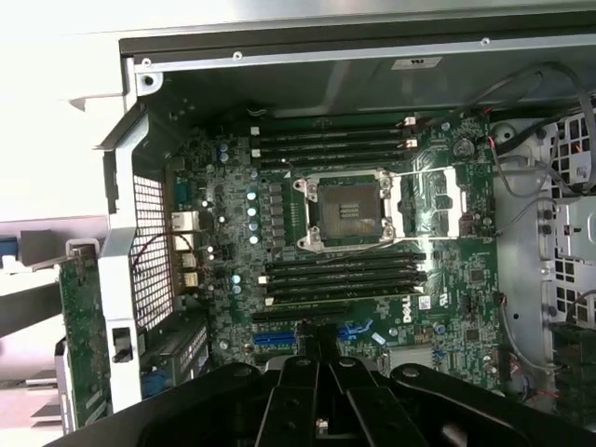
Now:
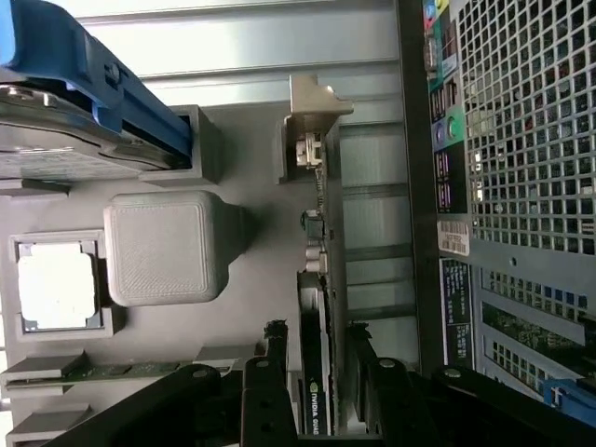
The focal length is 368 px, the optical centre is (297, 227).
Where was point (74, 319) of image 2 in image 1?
out of view
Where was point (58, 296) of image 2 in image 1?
out of view
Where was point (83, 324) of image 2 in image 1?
out of view
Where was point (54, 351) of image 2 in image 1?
out of view
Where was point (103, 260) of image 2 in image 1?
out of view
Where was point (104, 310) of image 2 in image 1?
out of view
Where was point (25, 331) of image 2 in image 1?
out of view
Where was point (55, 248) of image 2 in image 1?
out of view
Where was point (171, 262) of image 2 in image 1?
out of view
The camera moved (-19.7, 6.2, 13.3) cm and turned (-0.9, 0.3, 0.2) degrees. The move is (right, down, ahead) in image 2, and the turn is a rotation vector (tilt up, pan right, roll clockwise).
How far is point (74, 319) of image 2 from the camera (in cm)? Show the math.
In image 1: out of view, so can't triangulate
Depth ≈ 21.6 cm
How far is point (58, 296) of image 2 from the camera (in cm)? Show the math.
In image 1: out of view, so can't triangulate
Depth ≈ 21.4 cm
